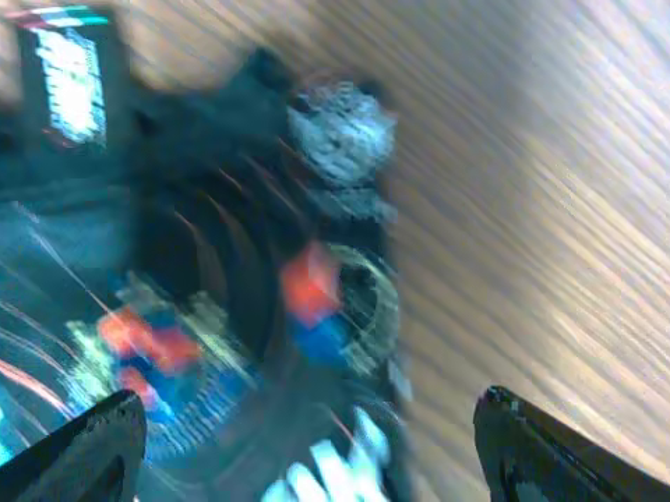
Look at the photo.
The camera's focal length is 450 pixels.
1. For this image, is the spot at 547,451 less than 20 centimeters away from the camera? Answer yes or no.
yes
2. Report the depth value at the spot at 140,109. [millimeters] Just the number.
136
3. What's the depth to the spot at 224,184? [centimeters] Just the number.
14.1
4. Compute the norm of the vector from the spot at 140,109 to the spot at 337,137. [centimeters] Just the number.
6.3
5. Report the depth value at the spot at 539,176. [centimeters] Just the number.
17.9
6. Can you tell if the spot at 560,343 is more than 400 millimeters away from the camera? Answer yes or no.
no
